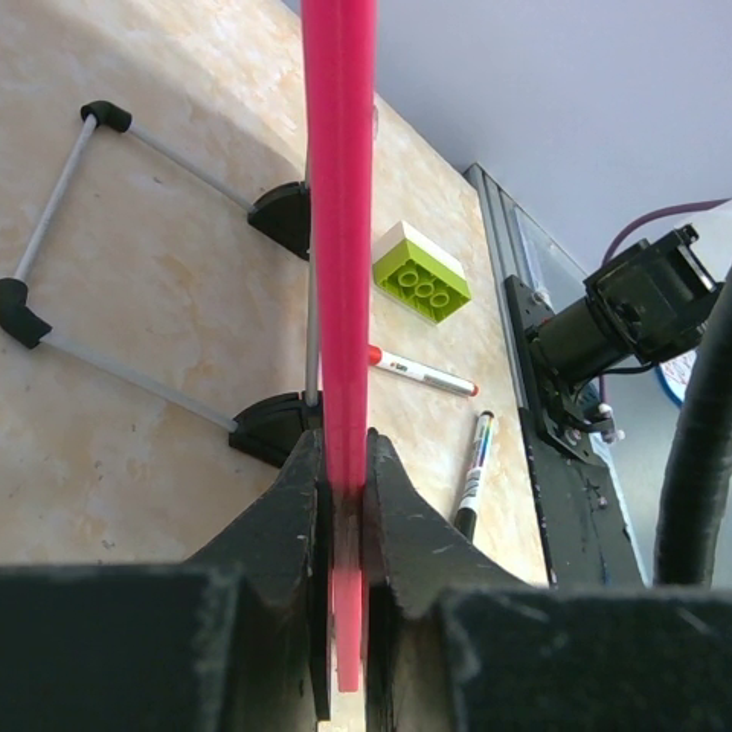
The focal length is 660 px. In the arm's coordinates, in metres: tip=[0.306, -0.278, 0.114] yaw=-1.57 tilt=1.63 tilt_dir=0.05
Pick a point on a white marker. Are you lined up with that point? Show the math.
White marker: pixel (389, 362)
Spot straight below the gripper: (134, 605)
Gap right in the picture ~ 0.116 m
Gap up in the picture ~ 0.181 m
Picture right, in the arm's axes = (cos(yaw), sin(yaw)) = (cos(-1.57), sin(-1.57)) = (0.001, -1.000)
Picture up, in the arm's axes = (-sin(yaw), cos(yaw)) = (1.000, 0.001)
Move = gap right * picture right + gap up * picture up = 0.116 * (0.001, -1.000) + 0.181 * (1.000, 0.001) = (0.181, -0.116) m
Goal = tip + move = (0.306, -0.278) + (0.181, -0.116) = (0.487, -0.394) m
Distance to move = sqrt(0.181**2 + (-0.116)**2) = 0.215 m
Lined up (within 0.02 m)? 0.215 >= 0.02, so no
